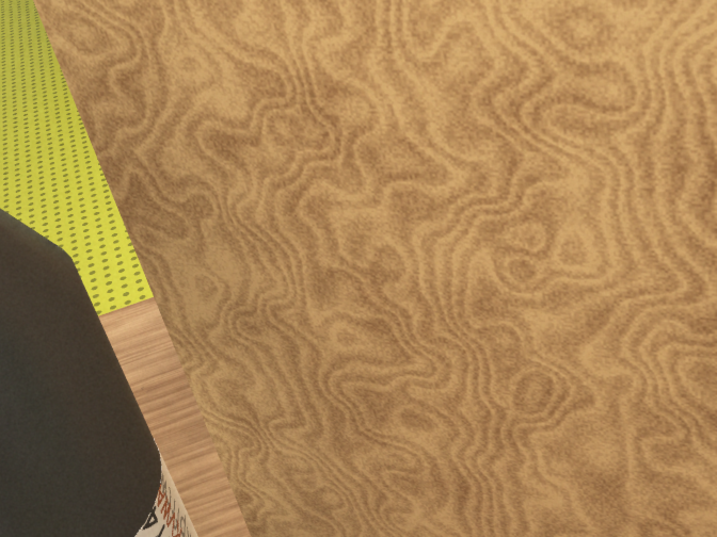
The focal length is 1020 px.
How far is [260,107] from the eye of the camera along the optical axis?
296mm

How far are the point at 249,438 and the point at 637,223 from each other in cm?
19.6

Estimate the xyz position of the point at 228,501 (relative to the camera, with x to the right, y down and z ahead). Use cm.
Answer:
(-6.7, 12.1, 52.9)

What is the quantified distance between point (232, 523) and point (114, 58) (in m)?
0.285

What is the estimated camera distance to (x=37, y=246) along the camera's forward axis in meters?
0.287

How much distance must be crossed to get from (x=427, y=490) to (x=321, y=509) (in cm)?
5.8

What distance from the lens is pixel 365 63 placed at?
0.271 meters

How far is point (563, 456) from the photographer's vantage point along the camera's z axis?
335mm

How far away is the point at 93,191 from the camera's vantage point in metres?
2.783

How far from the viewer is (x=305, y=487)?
16.14 inches

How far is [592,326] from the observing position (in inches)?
11.64

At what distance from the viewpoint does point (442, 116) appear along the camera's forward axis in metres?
0.272

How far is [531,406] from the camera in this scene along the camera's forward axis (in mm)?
327

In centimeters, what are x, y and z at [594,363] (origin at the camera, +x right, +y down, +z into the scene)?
(7.0, 2.8, 30.4)

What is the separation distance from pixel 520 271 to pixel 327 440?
0.410 ft

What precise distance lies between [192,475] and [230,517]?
1.62 inches

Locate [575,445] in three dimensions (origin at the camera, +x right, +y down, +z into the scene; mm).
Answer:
(69, 57, 330)
